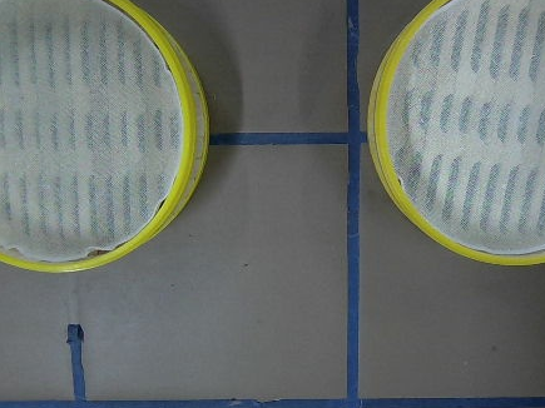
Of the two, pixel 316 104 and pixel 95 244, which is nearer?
pixel 95 244

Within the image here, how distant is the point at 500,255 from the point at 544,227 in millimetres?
50

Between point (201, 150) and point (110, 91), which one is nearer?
point (110, 91)

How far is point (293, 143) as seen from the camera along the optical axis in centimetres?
49.0

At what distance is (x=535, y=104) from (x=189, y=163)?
277mm

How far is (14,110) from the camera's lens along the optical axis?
1.404 ft

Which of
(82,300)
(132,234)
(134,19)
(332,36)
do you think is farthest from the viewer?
(82,300)

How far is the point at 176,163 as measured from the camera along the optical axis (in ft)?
1.447

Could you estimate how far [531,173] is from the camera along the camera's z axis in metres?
0.460

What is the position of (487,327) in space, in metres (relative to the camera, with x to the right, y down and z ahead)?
(0.189, 0.109, 0.496)

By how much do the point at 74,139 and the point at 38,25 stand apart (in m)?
0.080

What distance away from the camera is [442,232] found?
45.4 cm

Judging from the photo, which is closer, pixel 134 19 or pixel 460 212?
pixel 134 19

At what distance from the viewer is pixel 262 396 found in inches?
20.39

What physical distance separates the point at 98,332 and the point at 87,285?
42mm

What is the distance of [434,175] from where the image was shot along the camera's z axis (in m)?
0.466

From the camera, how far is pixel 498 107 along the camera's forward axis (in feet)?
1.499

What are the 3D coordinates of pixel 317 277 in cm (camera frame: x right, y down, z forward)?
(3.9, 6.4, 50.2)

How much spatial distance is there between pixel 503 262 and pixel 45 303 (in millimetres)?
387

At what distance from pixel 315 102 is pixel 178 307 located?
21.3cm

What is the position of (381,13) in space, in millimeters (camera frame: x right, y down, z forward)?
(89, -157, 474)

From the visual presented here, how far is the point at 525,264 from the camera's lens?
0.441 meters

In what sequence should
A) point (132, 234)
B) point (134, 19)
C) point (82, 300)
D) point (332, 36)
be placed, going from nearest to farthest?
point (134, 19) → point (132, 234) → point (332, 36) → point (82, 300)
